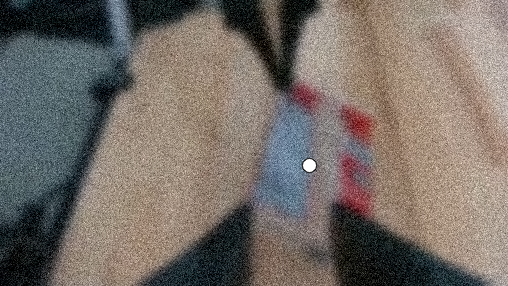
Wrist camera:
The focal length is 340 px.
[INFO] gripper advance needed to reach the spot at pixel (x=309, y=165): 146 mm
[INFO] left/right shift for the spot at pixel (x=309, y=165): 25 mm to the right
